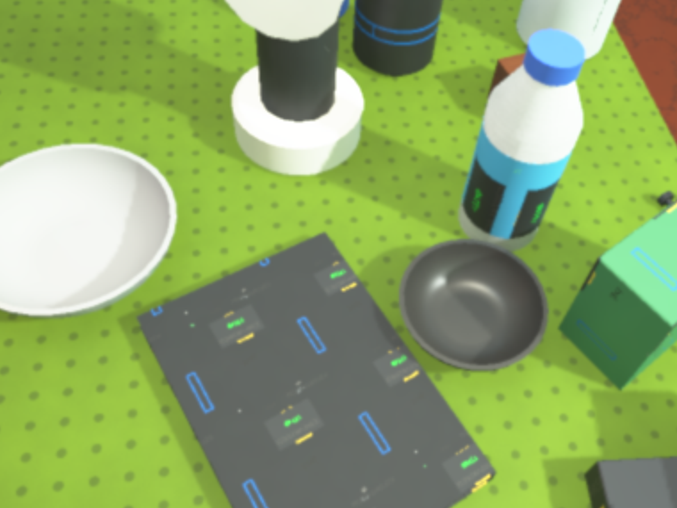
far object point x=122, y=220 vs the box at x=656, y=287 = Point x=122, y=220.
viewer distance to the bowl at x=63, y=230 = 18.3 inches.
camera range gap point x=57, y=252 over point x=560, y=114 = 3.0 inches.
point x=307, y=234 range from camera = 18.6 inches.
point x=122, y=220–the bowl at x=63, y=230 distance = 1.3 inches.
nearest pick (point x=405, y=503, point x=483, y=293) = Point x=405, y=503.
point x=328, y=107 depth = 19.0 inches.
